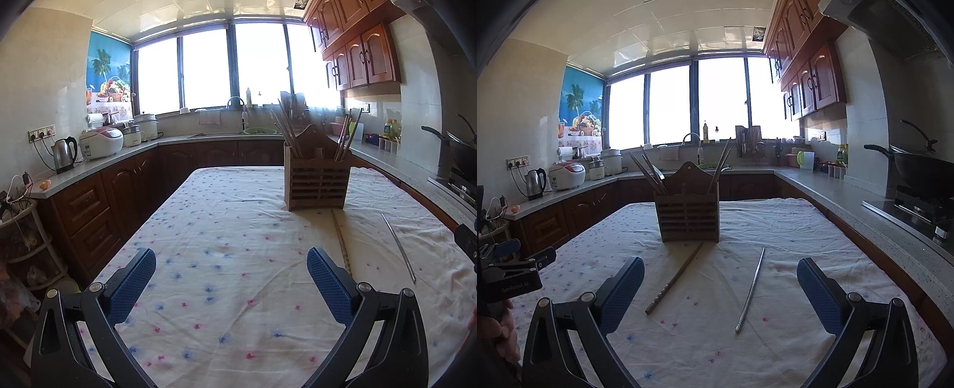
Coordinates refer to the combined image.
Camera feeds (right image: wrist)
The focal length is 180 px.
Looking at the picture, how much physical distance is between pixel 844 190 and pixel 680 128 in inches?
78.28

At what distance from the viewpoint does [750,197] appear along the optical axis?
1.510 metres

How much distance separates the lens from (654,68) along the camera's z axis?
6.052 ft

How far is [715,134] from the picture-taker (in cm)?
203.3

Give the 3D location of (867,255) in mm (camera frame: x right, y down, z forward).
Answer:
(340, 116, 309)

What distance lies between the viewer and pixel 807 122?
174.9 cm

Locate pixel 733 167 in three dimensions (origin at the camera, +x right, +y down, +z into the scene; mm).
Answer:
(130, -352, 1712)

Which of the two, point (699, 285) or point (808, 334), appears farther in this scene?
point (699, 285)

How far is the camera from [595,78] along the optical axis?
5.373ft

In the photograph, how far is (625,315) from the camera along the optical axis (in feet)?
0.659

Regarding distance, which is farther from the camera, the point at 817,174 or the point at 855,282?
the point at 817,174

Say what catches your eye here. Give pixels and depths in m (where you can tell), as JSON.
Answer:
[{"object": "metal chopstick", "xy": [751, 289], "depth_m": 0.260}, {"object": "wooden utensil holder", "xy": [687, 209], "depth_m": 0.408}, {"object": "wooden chopstick", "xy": [672, 281], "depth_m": 0.283}, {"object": "stove", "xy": [929, 211]}, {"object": "sink", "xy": [699, 164]}]

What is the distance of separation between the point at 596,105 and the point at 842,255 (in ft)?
9.418

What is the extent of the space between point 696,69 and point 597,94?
1.412 metres

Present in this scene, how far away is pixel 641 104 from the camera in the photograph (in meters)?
2.036

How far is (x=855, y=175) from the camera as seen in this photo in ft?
2.482

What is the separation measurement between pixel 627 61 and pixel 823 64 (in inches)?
94.98

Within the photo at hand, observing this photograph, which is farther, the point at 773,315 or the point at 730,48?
the point at 730,48
